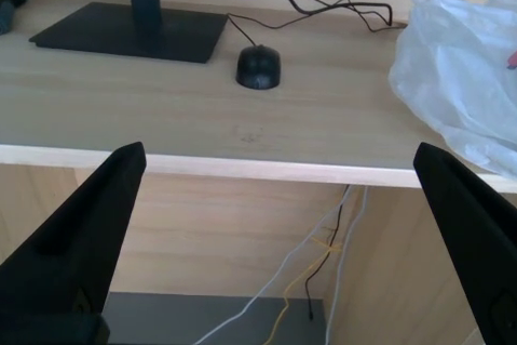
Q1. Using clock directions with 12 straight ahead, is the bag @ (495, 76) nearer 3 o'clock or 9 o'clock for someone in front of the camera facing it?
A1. 9 o'clock

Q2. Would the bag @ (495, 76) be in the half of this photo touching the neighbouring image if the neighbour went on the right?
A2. yes

